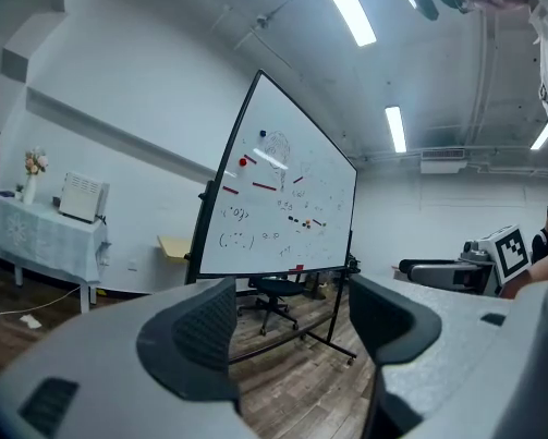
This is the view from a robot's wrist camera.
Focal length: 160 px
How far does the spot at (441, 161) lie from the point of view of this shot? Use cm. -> 231.1 centimeters.
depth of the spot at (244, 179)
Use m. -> The depth is 0.630 meters.
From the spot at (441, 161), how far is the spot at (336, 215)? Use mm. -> My estimate is 3474 millimeters.
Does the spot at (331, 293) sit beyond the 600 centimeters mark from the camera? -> nope
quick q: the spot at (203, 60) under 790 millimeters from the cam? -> nope
